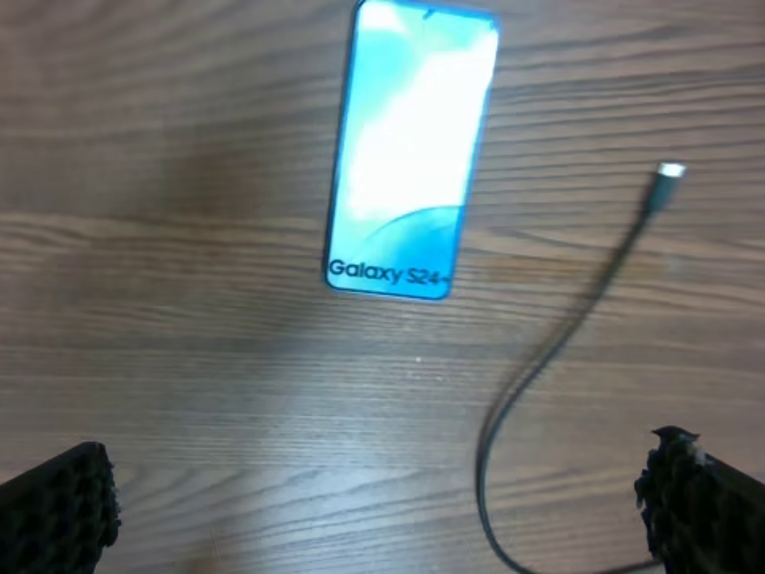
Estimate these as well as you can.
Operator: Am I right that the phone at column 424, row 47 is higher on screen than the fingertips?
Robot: Yes.
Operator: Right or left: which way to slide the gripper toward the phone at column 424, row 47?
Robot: Right for the phone at column 424, row 47.
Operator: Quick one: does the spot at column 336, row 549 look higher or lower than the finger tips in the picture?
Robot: The spot at column 336, row 549 is lower in the picture.
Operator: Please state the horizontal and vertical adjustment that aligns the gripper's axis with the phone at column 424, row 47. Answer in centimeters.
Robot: It's 3.2 centimeters to the right and 6.6 centimeters up.
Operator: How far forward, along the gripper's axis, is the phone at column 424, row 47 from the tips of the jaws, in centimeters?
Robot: I'd say 22.9 centimeters.
